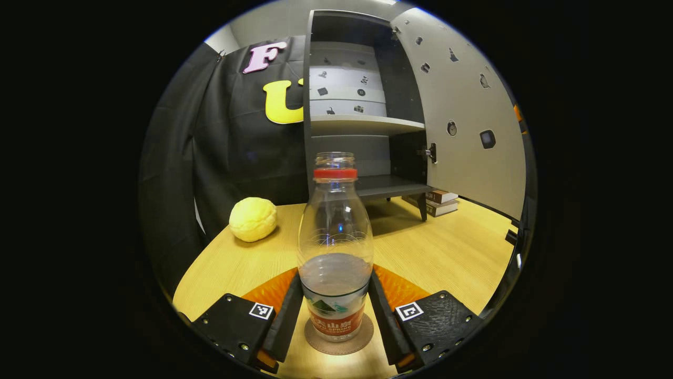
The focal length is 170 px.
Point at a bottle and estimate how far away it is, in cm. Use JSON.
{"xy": [335, 257], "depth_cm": 10.1}
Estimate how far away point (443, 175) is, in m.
0.35
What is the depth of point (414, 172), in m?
0.48
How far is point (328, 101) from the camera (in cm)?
57.3
